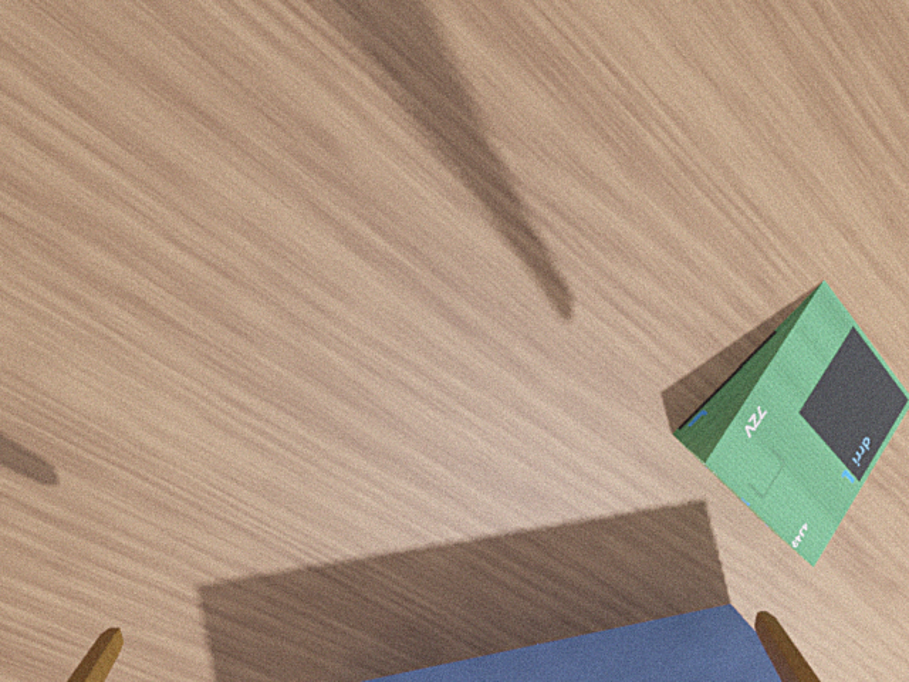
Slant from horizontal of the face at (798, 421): 15°
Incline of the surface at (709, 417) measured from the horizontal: 90°
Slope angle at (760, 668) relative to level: 90°
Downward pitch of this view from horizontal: 66°
